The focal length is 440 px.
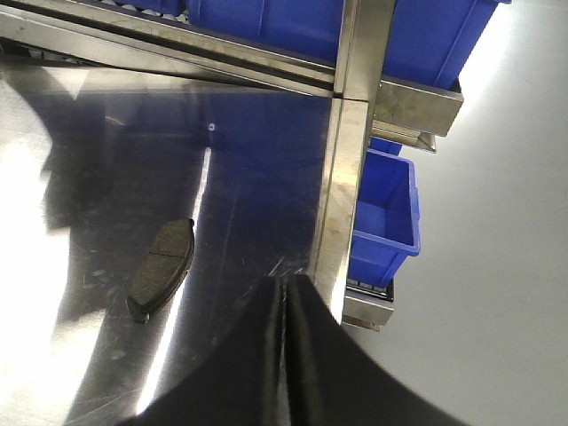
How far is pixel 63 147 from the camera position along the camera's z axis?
53.3 centimetres

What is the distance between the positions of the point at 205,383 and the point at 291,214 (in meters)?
0.398

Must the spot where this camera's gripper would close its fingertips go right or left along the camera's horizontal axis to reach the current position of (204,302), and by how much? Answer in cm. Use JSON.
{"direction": "left", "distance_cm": 6.8}

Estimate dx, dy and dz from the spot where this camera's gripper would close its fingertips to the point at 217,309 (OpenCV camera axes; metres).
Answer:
(-0.056, 0.063, 0.251)

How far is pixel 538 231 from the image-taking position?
5.274ft

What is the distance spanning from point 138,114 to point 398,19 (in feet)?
1.344

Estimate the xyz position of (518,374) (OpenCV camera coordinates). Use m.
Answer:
(0.629, 0.471, 1.191)

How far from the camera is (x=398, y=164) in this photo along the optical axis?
133.5 centimetres

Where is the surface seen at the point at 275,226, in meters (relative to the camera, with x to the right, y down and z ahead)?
(-0.009, 0.028, 0.450)

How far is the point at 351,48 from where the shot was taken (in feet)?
2.000

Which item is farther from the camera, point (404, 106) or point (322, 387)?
point (404, 106)

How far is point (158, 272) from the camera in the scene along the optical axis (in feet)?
1.246

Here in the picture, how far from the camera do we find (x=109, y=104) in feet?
2.019

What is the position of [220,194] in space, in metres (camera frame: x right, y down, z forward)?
(-0.070, -0.005, 0.484)

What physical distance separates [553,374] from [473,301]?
27.3cm

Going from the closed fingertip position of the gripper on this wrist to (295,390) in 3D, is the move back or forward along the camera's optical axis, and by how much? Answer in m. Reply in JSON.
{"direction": "back", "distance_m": 0.030}

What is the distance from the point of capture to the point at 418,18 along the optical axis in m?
0.665

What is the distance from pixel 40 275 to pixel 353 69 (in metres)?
0.469

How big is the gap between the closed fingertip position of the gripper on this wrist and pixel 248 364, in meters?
0.046

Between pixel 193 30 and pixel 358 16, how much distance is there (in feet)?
0.880

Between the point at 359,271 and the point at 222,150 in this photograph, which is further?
the point at 359,271

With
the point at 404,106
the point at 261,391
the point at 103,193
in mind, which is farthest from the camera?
the point at 404,106

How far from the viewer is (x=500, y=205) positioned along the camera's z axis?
171.0 cm

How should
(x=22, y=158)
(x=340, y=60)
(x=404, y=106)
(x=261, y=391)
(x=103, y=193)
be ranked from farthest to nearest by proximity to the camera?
(x=404, y=106) → (x=340, y=60) → (x=22, y=158) → (x=103, y=193) → (x=261, y=391)

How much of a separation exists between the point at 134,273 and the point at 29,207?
0.150 meters

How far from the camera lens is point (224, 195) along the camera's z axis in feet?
1.585
